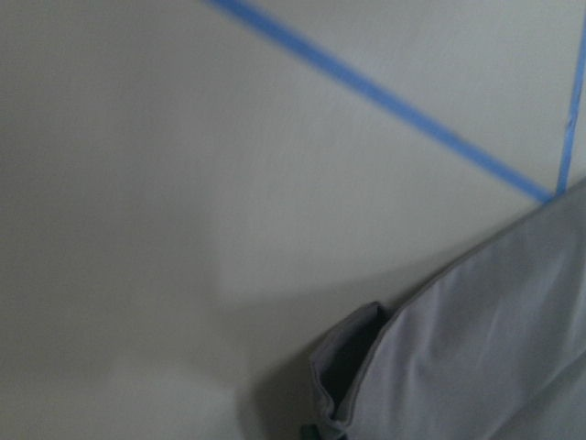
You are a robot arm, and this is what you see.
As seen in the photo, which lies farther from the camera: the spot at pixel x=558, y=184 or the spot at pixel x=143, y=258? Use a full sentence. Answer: Seen from the camera, of the spot at pixel x=558, y=184 and the spot at pixel x=143, y=258 the further one is the spot at pixel x=558, y=184.
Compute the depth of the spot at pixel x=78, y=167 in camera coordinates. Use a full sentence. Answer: From the lens, the spot at pixel x=78, y=167 is about 6.4 in away.
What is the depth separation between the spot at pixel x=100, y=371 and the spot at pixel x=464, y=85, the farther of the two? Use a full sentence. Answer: The front-to-back separation from the spot at pixel x=100, y=371 back to the spot at pixel x=464, y=85 is 3.4 in.
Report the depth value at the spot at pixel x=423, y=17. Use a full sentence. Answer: The spot at pixel x=423, y=17 lies at roughly 9.3 in from the camera.
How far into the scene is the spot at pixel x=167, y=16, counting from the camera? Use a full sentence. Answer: From where the picture was taken, the spot at pixel x=167, y=16 is about 6.9 in away.
